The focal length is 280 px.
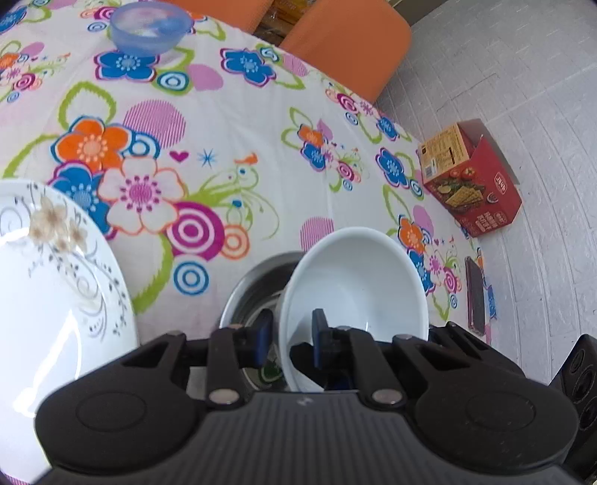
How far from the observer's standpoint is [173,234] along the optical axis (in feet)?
0.639

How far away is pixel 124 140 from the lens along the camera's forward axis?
7.35 inches

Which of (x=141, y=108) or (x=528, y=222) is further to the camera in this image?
(x=528, y=222)

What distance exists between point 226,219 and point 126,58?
228 millimetres

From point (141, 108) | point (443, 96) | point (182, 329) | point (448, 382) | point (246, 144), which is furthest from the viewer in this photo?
point (443, 96)

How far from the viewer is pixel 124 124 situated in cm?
18.9

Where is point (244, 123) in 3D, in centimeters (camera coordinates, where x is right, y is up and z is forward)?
(-6.8, 13.3, 27.2)

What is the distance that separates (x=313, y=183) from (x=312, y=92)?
175mm

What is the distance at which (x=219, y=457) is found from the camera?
39 mm

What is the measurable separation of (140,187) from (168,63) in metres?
0.169

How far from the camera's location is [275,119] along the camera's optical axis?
30.2 centimetres

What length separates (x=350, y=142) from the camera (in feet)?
1.258

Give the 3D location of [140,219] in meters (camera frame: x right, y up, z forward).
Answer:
(-0.126, 0.021, 0.181)

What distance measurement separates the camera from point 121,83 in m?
0.194

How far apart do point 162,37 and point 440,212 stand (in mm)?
531

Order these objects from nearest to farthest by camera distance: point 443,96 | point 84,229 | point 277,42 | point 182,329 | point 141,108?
1. point 84,229
2. point 182,329
3. point 141,108
4. point 443,96
5. point 277,42

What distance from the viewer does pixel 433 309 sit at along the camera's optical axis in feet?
1.237

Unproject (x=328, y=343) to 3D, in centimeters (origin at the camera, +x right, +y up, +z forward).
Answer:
(0.8, -3.7, 10.5)

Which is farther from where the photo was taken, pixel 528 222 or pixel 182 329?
pixel 528 222

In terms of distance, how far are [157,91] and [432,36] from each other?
115.1 centimetres

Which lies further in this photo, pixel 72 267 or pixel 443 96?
pixel 443 96

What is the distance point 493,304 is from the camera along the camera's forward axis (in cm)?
52.3

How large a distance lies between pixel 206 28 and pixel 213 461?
44.8 centimetres
